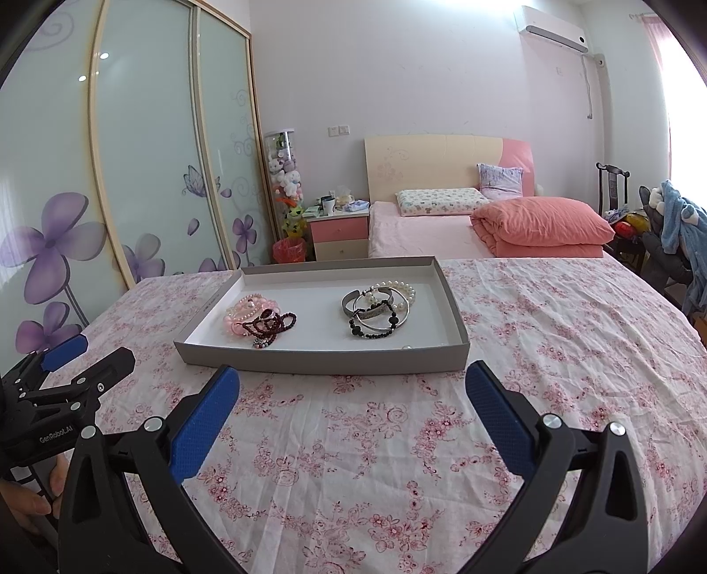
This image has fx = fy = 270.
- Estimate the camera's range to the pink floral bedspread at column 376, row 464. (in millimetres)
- 172 mm, roughly.
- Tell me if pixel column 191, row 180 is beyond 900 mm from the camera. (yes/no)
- yes
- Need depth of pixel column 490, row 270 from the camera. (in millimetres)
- It's roughly 418 mm from the lens.
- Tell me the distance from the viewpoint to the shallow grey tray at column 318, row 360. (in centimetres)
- 24.7 cm.
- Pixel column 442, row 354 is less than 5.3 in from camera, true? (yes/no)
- no
